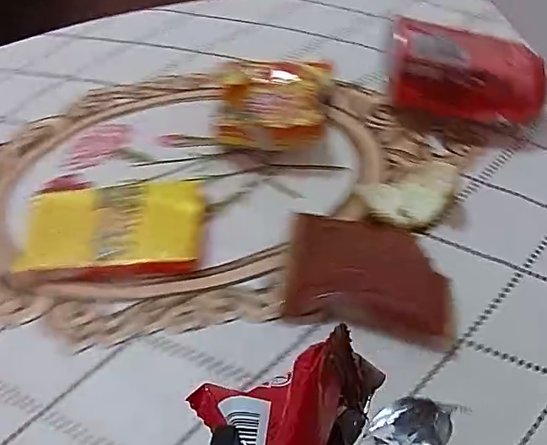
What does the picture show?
A blurry view of snack packets, a red can, a brown flat piece and crumpled wrappers on a white patterned tablecloth.
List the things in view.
Can, yellow packets, brown flat piece, pale scrap, red wrapper, silver foil, tablecloth
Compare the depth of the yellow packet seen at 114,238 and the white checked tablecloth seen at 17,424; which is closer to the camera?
That would be the white checked tablecloth.
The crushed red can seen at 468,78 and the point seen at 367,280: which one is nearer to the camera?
Going with the point seen at 367,280.
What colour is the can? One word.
Red
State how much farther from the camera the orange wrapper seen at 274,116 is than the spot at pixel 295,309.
5.4 centimetres behind.
